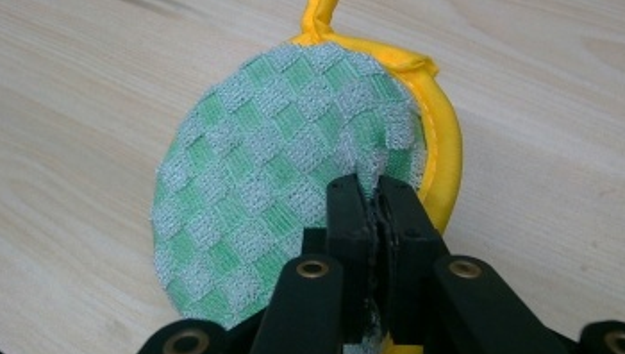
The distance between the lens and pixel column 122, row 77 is 0.22 m.
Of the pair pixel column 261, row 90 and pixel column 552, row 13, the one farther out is pixel column 552, row 13.
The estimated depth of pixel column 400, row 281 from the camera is 0.07 m.
